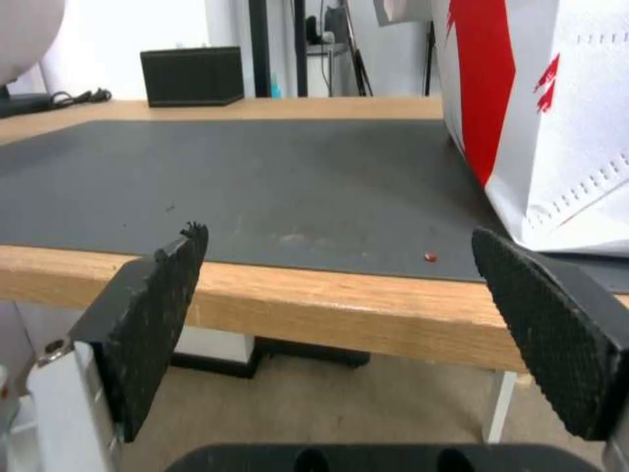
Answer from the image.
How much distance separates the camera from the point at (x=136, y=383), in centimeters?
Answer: It's about 8.1 cm away.
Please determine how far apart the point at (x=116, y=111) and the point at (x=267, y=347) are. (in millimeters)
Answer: About 780 mm apart.
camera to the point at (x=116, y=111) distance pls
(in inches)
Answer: Maybe 30.3 in.
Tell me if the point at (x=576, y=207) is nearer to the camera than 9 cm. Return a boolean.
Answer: false
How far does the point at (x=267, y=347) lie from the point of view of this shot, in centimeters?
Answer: Depth: 123.6 cm.
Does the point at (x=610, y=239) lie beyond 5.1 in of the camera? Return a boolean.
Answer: true
